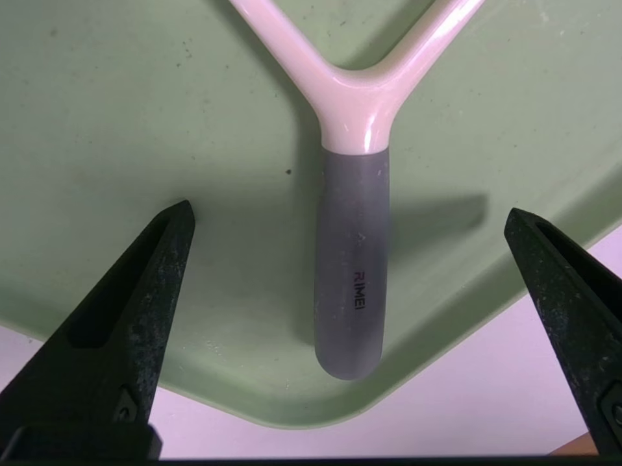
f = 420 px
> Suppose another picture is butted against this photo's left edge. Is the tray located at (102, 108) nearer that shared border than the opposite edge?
yes
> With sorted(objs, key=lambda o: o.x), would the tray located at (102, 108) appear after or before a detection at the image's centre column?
before
